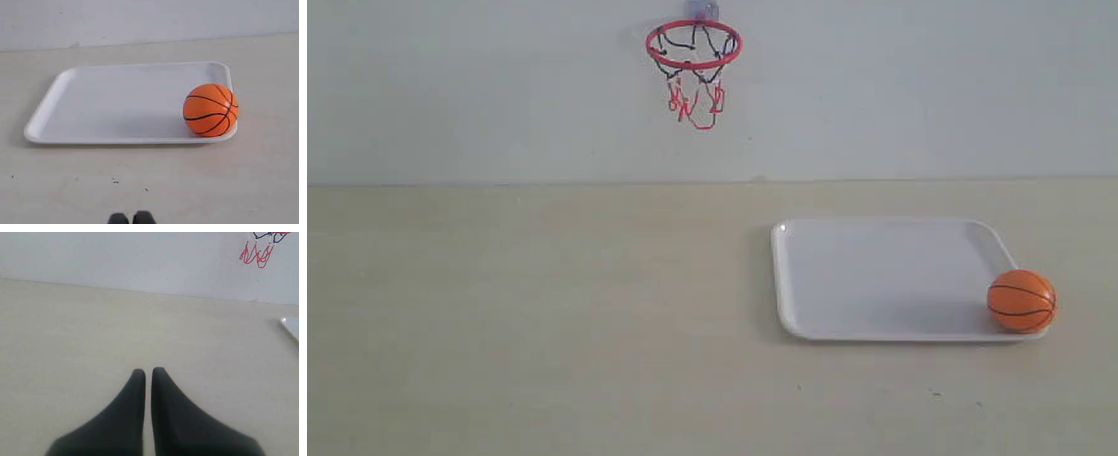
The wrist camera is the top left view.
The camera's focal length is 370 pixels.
Identify the one closer to the camera: the tray at [117, 104] or the ball at [210, 109].
=> I'd say the ball.
Is the ball at [210, 109]'s width under 7.4 centimeters? Return a boolean.
=> true
